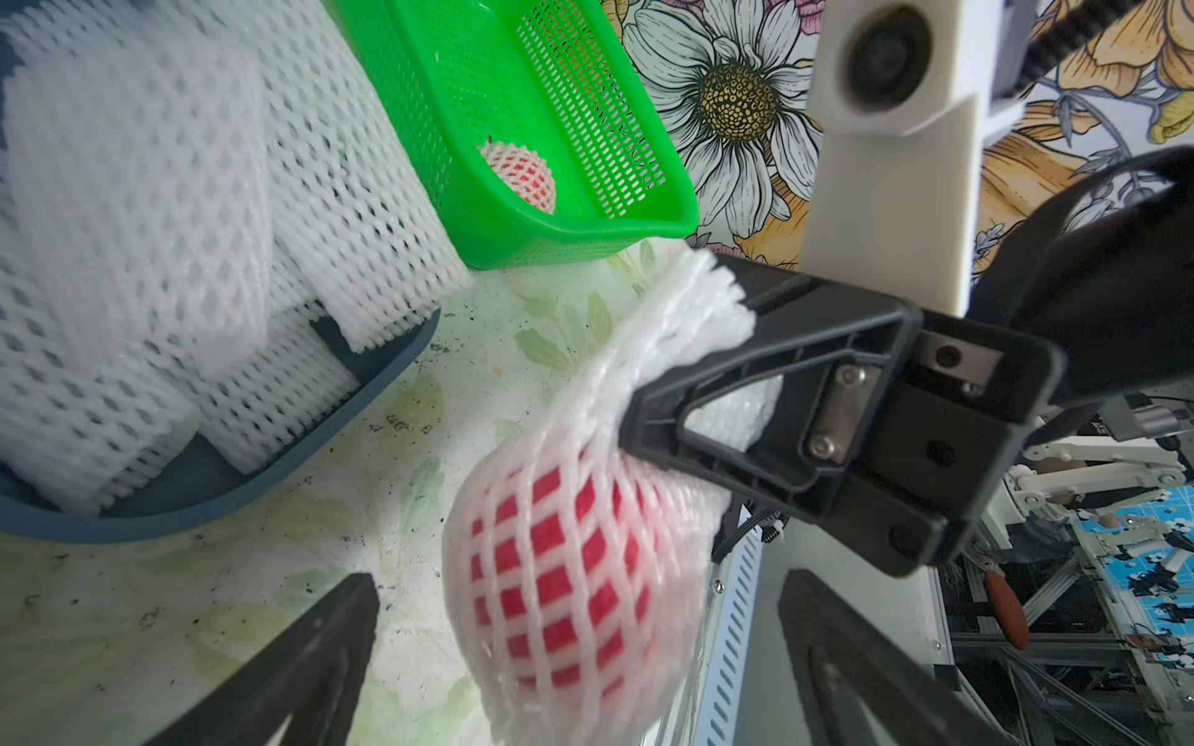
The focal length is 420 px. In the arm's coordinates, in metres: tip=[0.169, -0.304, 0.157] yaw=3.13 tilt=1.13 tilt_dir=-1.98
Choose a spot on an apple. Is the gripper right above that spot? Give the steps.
Apple: at (555, 543)
Spot straight below the gripper: (585, 597)
Offset right in the picture: about -0.014 m
Offset up in the picture: about 0.009 m
Picture right, in the arm's axes = (cos(yaw), sin(yaw)) = (cos(3.13), sin(3.13)) = (-1.000, 0.012)
Picture up, in the arm's axes = (-sin(yaw), cos(yaw)) = (-0.012, -1.000)
Move = offset right * picture right + offset up * picture up = -0.014 * (-1.000, 0.012) + 0.009 * (-0.012, -1.000) = (0.014, -0.009) m
Target = tip + move = (0.169, -0.304) + (0.014, -0.009) = (0.183, -0.313) m
Length of the move = sqrt(0.014^2 + (-0.009)^2) = 0.017 m
Lined up (within 0.02 m)? 0.017 < 0.02, so yes
